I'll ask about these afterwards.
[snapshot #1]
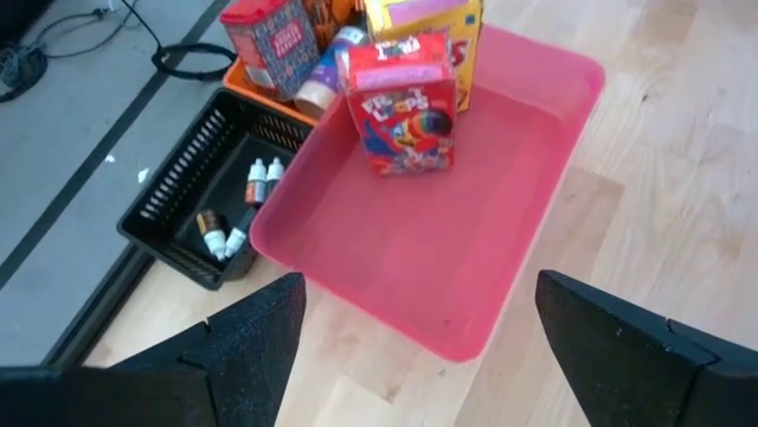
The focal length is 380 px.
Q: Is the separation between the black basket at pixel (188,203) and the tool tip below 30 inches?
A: yep
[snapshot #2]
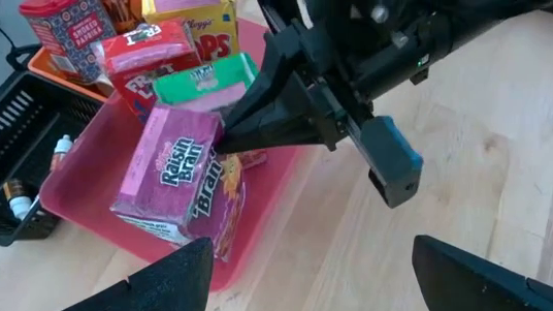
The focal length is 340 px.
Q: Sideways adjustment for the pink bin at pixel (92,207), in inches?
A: 7.9 inches left or so.
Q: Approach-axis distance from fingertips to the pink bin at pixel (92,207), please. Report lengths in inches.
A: Around 8.4 inches to go.
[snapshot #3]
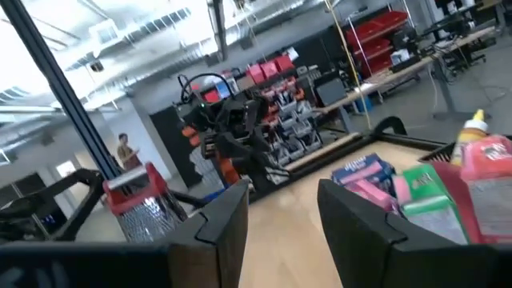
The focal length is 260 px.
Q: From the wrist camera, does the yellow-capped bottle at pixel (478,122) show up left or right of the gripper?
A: Hmm, right.
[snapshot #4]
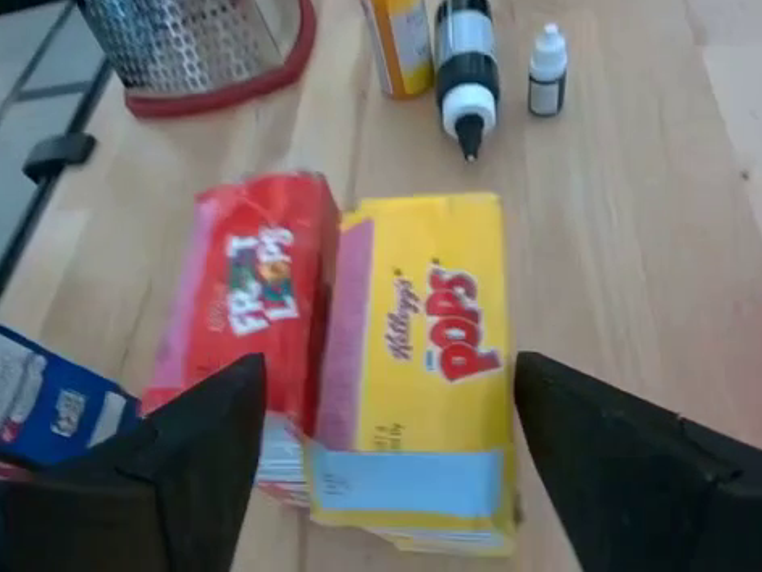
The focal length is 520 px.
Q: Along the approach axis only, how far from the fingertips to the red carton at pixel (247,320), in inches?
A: About 0.6 inches, forward only.
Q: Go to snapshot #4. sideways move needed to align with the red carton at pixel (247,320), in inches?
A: Approximately 1.2 inches left.
